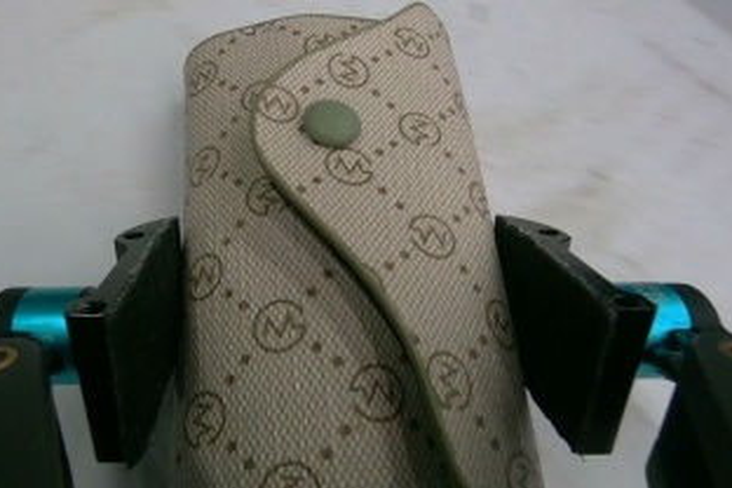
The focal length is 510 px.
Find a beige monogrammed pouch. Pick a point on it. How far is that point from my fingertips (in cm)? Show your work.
Where the fingertips would meet: pixel (335, 310), depth: about 11.2 cm
Beige monogrammed pouch: pixel (355, 432), depth: about 7.0 cm
Ahead = object depth - fingertip depth = 7.0 - 11.2 = -4.2 cm
Right of the fingertips: about -0.1 cm
Down from the fingertips: about 1.4 cm
Straight-line distance = sqrt(ahead^2 + right^2 + down^2) = sqrt((-4.2)^2 + (-0.1)^2 + 1.4^2) = 4.4 cm
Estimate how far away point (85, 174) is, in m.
0.122
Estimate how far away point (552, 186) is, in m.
0.129
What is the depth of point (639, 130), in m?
0.139
